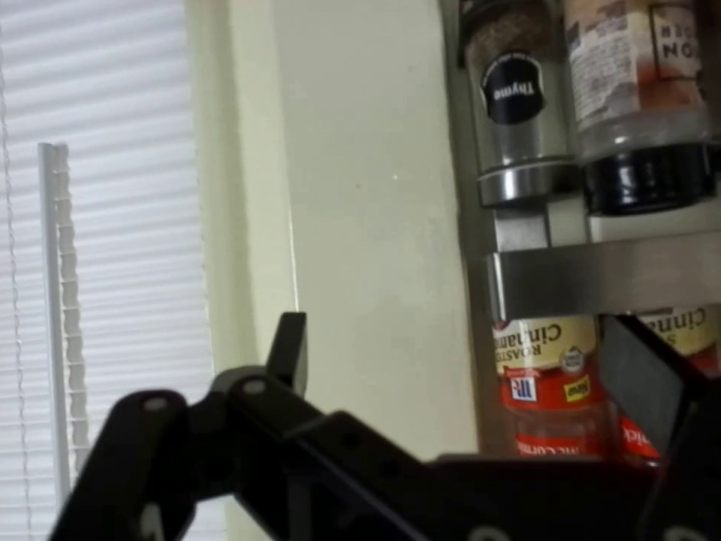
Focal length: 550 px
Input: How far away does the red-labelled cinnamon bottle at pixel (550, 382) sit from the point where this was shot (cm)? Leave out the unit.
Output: 22.5
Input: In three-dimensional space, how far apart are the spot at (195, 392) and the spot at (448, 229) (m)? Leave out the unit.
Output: 0.241
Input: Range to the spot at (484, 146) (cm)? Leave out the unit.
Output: 23.9
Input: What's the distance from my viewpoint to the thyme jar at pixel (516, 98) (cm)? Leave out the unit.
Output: 22.6
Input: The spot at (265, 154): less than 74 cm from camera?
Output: Yes.
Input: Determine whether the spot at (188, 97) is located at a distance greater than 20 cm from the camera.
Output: Yes.
